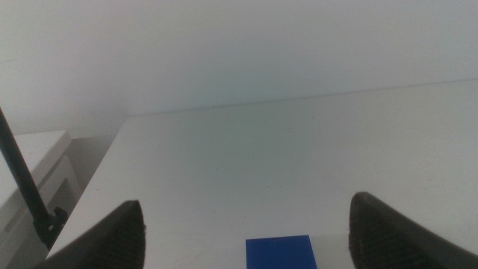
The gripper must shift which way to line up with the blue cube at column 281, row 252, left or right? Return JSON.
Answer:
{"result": "right"}
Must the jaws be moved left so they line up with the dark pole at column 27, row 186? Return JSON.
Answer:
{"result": true}
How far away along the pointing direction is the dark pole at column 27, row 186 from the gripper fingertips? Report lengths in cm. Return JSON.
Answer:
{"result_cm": 30.0}
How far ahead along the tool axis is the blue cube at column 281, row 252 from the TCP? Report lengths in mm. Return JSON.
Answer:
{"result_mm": 107}
